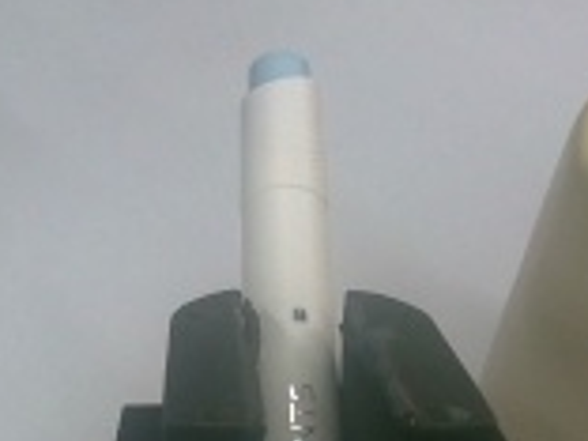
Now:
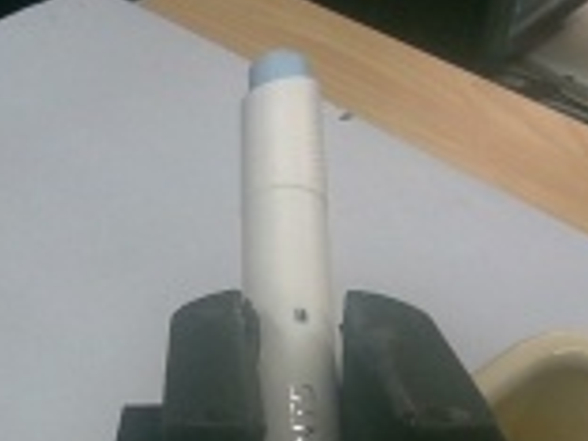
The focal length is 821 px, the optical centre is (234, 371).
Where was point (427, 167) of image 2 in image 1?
out of view
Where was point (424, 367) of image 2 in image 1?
on the gripper
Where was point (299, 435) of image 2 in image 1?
moved
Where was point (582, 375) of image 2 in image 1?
out of view
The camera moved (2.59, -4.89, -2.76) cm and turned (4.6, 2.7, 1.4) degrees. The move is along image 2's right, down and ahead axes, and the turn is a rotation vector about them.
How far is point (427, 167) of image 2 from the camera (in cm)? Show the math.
Match in image 1: out of view, so can't triangulate
Estimated depth ≈ 36.4 cm
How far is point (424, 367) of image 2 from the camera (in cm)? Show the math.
Match in image 1: it moves with the camera, so can't triangulate
Estimated depth ≈ 8.9 cm
